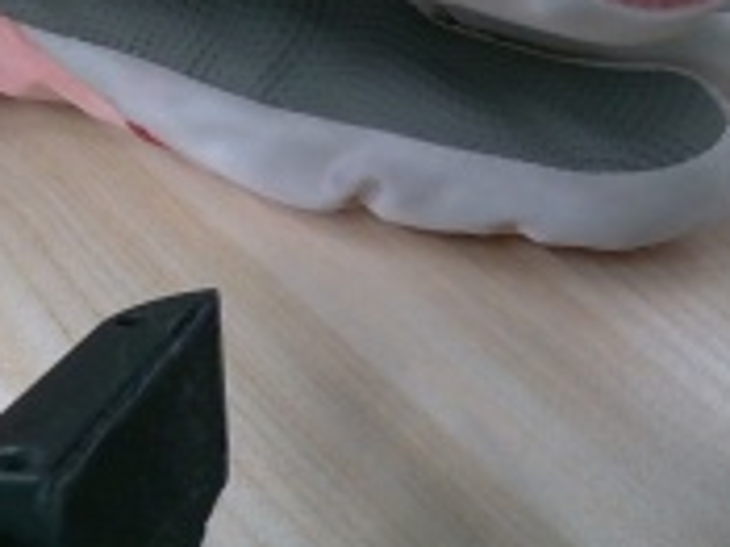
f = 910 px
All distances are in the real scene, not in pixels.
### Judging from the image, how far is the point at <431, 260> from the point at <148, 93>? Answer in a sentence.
The distance from the point at <431, 260> to the point at <148, 93> is 5.0 cm.

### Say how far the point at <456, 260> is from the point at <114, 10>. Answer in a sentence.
As the crow flies, the point at <456, 260> to the point at <114, 10> is 6.3 cm.

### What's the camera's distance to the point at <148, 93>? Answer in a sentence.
The distance between the lens and the point at <148, 93> is 14.1 cm.

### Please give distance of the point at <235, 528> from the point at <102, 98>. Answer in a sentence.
The point at <235, 528> and the point at <102, 98> sit about 6.9 cm from each other.

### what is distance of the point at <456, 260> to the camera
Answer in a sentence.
The point at <456, 260> lies at roughly 14.1 cm from the camera.

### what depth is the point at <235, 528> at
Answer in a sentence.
Measured from the camera, the point at <235, 528> is 13.0 cm away.

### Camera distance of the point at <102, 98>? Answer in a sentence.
The estimated depth of the point at <102, 98> from the camera is 14.7 cm.

